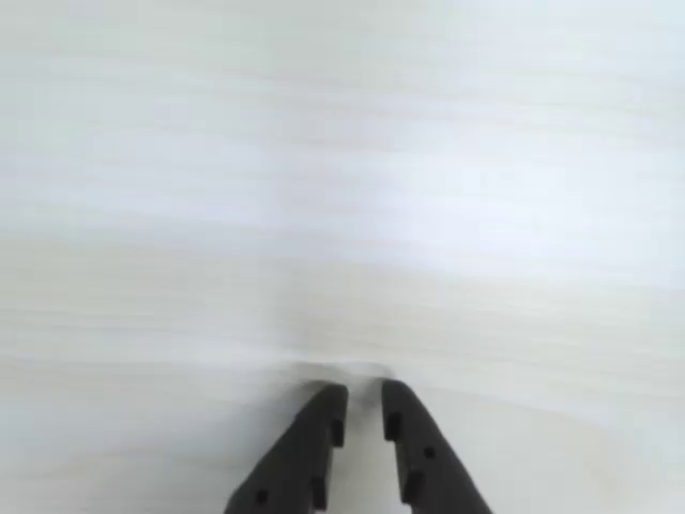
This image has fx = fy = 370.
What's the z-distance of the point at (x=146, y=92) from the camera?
Depth: 12.5 centimeters.
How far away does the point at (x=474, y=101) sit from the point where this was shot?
Roughly 12.4 centimeters from the viewpoint.
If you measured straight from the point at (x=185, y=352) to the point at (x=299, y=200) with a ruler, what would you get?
I get 6.6 centimeters.
